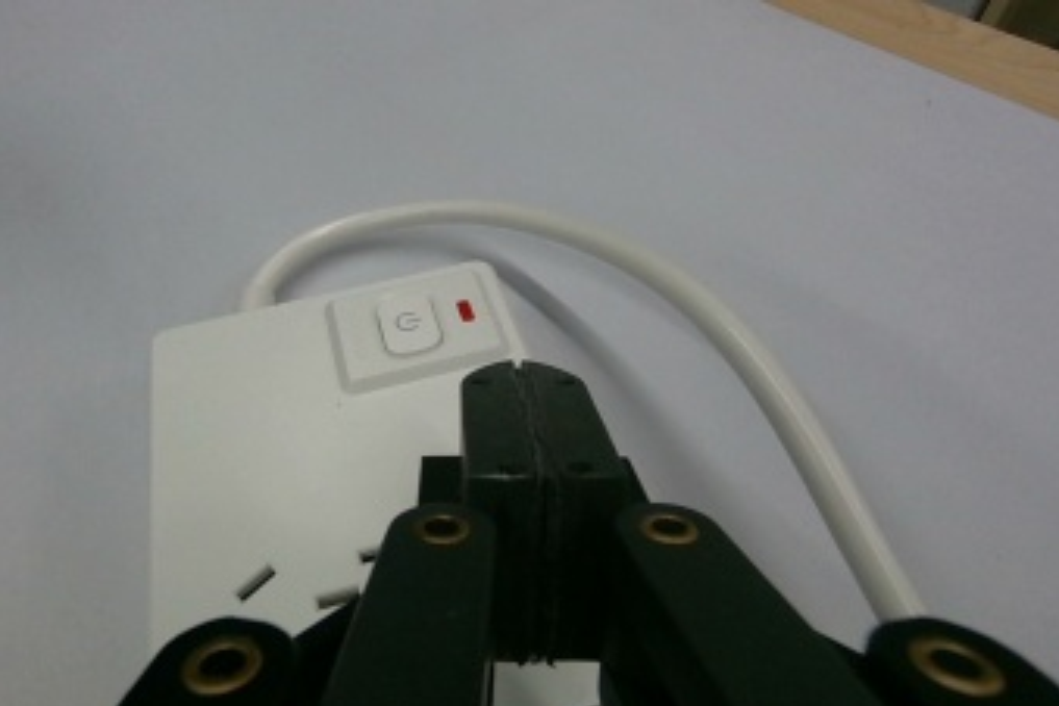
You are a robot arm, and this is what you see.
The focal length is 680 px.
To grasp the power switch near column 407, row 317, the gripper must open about 0.013 m.
